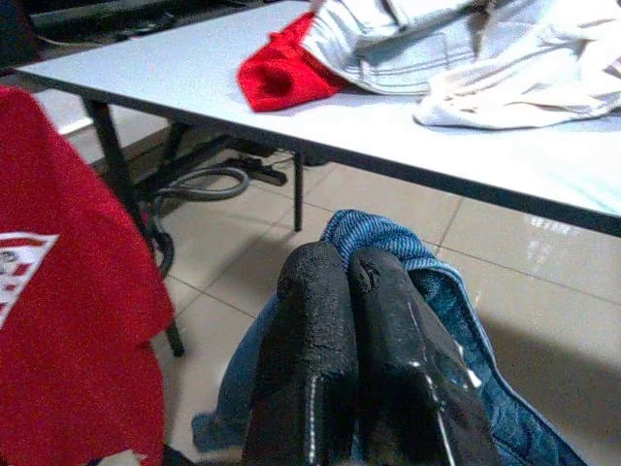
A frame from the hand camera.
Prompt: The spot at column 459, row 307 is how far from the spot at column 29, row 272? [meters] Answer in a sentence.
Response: The actual distance between the spot at column 29, row 272 and the spot at column 459, row 307 is close to 0.460 m.

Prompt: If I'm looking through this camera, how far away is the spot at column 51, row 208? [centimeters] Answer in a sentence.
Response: The spot at column 51, row 208 sits 37.8 cm from the camera.

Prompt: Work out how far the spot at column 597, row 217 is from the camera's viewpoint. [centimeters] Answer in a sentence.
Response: The depth of the spot at column 597, row 217 is 25.8 cm.

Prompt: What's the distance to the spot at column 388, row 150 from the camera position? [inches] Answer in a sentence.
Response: The spot at column 388, row 150 has a depth from the camera of 12.9 in.

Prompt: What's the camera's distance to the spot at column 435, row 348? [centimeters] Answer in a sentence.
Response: The estimated depth of the spot at column 435, row 348 from the camera is 6.1 cm.

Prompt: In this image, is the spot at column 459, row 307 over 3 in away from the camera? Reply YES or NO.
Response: YES

